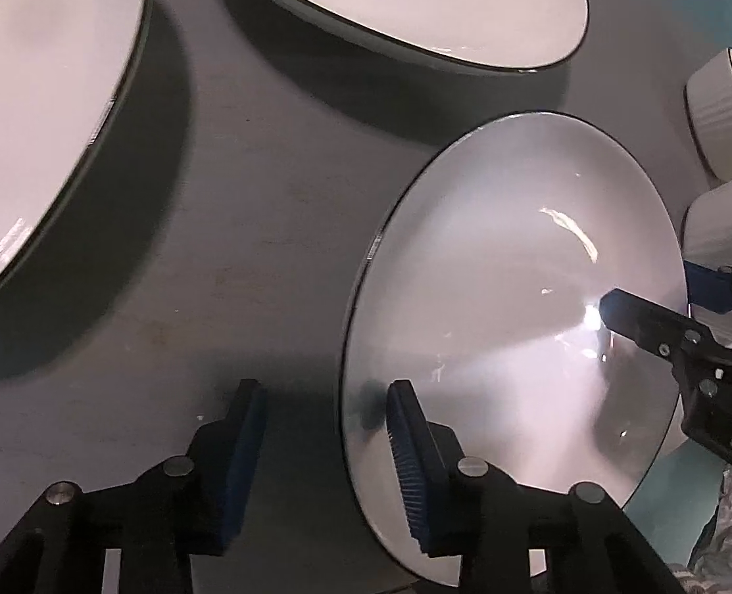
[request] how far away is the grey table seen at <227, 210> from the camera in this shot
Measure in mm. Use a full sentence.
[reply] From where the picture was taken, the grey table seen at <227, 210> is about 132 millimetres away.
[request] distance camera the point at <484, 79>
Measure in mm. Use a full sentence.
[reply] The distance from the camera to the point at <484, 79> comes out to 162 millimetres.
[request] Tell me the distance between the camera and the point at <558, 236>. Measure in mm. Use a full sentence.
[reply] The estimated depth of the point at <558, 236> from the camera is 147 millimetres.
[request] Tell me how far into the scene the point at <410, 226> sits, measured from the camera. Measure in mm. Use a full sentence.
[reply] The point at <410, 226> has a depth from the camera of 123 millimetres.
